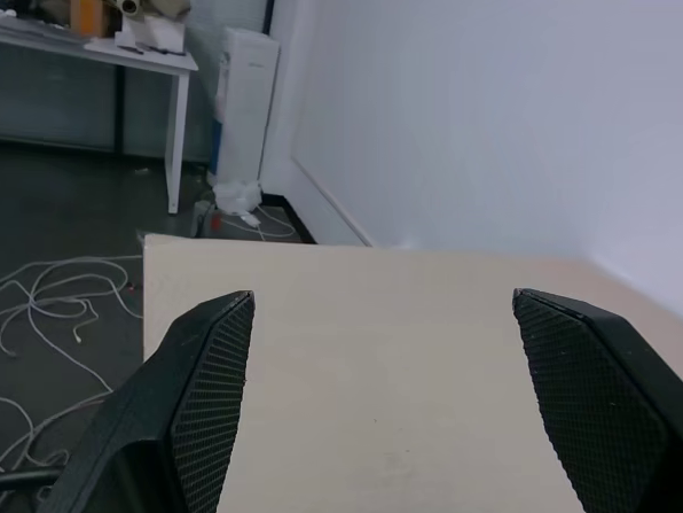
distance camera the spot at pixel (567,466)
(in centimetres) 8.3
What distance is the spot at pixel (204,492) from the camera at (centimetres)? 7.0
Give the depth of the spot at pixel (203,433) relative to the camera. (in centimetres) 7.0
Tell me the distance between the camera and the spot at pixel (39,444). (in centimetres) 102.1
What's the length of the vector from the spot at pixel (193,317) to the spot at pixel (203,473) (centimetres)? 2.6
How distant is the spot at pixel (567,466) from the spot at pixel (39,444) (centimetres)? 125.4
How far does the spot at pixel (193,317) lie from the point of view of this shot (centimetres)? 8.2
